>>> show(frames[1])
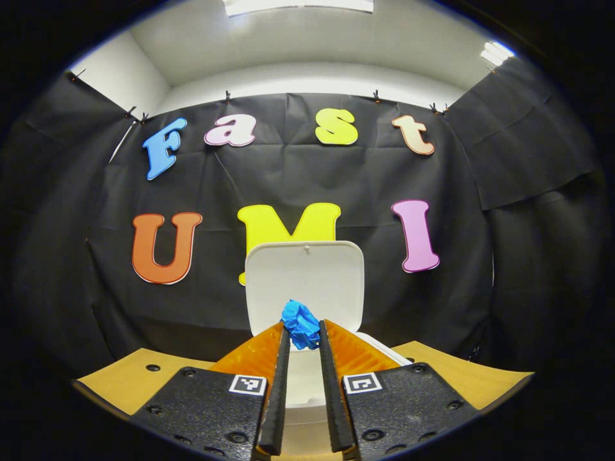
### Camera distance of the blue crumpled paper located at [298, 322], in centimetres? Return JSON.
{"answer_cm": 14.0}

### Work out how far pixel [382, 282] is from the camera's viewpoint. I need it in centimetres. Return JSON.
{"answer_cm": 66.6}

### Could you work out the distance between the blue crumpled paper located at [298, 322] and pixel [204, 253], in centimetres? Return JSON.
{"answer_cm": 58.1}

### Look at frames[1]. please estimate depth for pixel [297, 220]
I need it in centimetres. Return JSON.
{"answer_cm": 67.7}

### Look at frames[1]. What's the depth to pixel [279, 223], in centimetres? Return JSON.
{"answer_cm": 67.0}

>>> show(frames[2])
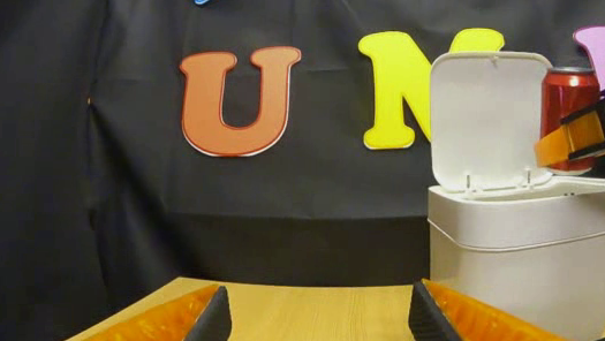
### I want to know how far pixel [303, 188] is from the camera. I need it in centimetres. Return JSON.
{"answer_cm": 81.5}

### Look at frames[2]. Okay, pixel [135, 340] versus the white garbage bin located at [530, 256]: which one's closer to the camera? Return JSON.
{"answer": "pixel [135, 340]"}

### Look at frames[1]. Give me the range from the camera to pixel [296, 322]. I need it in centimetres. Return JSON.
{"answer_cm": 13.9}

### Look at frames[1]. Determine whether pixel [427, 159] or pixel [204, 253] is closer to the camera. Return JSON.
{"answer": "pixel [204, 253]"}

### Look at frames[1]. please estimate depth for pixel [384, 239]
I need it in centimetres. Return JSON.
{"answer_cm": 68.3}

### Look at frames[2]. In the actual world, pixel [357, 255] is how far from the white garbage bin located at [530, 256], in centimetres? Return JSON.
{"answer_cm": 56.4}

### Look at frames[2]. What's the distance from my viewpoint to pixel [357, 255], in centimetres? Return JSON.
{"answer_cm": 80.2}

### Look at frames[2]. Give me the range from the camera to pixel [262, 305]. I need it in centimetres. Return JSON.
{"answer_cm": 67.0}

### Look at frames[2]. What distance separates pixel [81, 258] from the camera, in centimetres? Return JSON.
{"answer_cm": 76.4}

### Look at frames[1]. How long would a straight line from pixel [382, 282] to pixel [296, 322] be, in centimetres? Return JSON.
{"answer_cm": 60.7}

